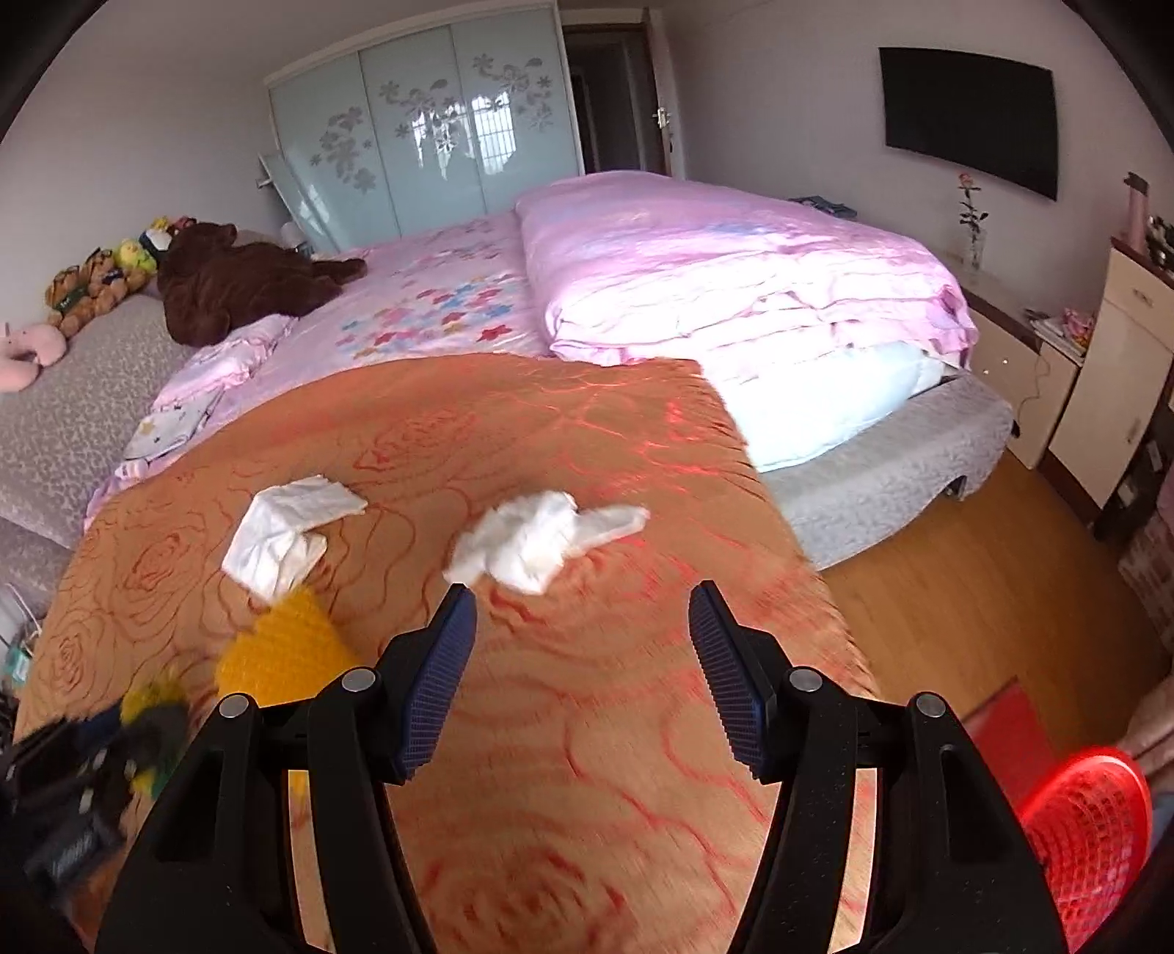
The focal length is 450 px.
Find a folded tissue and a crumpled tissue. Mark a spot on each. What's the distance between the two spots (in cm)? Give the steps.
Folded tissue: pixel (283, 533), depth: about 18.6 cm
Crumpled tissue: pixel (540, 540), depth: about 17.1 cm
Difference in the image plane: about 13.1 cm
Depth difference = 18.6 - 17.1 = 1.5 cm
Total distance = sqrt(difference in the image plane^2 + depth difference^2) = sqrt(13.1^2 + 1.5^2) = 13.2 cm
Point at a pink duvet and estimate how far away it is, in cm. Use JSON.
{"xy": [734, 265], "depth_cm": 55.8}
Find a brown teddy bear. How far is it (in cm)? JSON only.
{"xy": [235, 283], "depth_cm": 100.4}
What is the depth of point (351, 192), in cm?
260.0
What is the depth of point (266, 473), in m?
0.270
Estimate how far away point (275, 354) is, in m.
0.928
